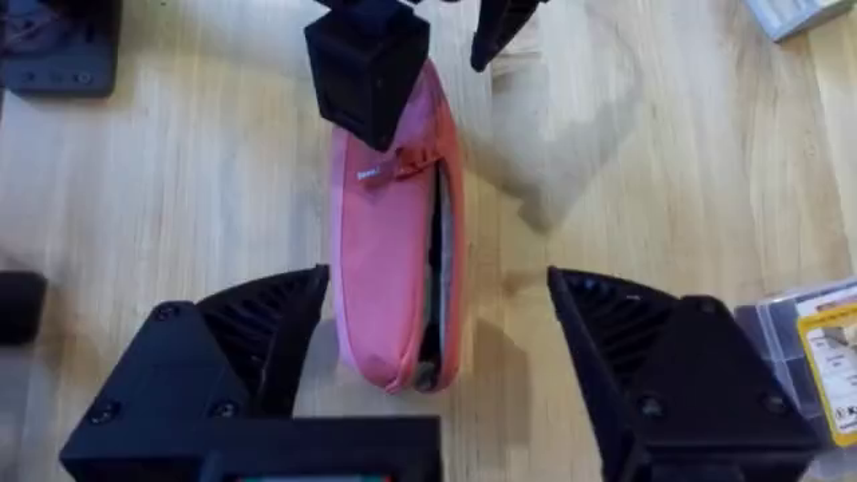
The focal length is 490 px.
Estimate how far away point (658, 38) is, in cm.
44.5
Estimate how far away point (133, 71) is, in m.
0.37
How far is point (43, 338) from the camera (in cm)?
32.4
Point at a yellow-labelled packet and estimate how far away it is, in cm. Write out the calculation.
Location: (825, 328)
Edge pixels: (827, 309), (827, 422)
Size in pixels = 422 − 309 = 113 px
Actual size ≈ 8.3 cm
Distance from the camera = focal length × actual size / size in pixels = 490 × 8.3 / 113 = 36.0 cm
